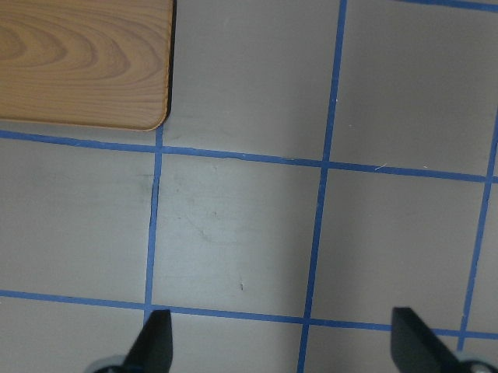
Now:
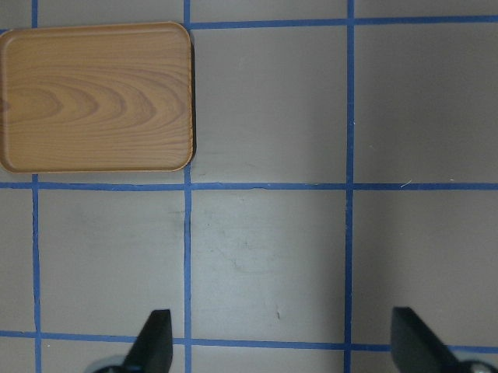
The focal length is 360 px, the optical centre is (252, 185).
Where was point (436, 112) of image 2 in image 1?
[418, 97]
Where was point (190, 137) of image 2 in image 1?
[165, 96]
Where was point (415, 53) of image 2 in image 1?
[405, 33]
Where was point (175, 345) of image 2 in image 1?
[135, 310]
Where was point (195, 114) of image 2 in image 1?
[172, 73]
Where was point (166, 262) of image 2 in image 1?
[130, 226]
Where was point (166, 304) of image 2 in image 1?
[128, 268]
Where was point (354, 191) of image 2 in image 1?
[329, 170]
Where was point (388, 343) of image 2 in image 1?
[346, 321]
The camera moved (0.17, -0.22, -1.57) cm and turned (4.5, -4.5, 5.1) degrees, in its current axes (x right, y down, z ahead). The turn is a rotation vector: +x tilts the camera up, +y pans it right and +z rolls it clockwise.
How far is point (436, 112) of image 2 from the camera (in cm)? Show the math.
Match in image 1: (418, 97)
Lens distortion: small
With the camera's turn undone = (418, 97) rotated by (-4.5, 4.5, -5.1) degrees = (443, 108)
Shift in x = 443 - 436 = 7 px, too small to triangulate
Depth: about 51.6 cm
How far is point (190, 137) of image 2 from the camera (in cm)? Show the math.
Match in image 1: (165, 96)
Lens distortion: small
With the camera's turn undone = (165, 96) rotated by (-4.5, 4.5, -5.1) degrees = (189, 133)
Shift in y = 133 - 137 = -4 px, too small to triangulate
Depth: about 53.7 cm
